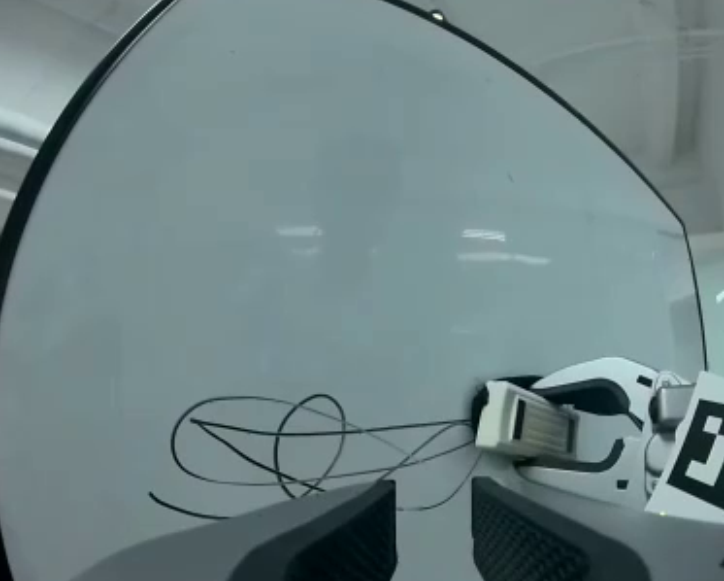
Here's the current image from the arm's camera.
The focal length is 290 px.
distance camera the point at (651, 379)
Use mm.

130 millimetres

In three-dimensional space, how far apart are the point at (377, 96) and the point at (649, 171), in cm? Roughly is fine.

357 centimetres

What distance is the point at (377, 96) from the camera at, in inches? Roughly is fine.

11 inches

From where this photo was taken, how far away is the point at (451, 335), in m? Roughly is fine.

0.22 metres

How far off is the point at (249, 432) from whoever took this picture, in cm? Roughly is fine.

17 centimetres

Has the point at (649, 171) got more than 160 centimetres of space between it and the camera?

Yes

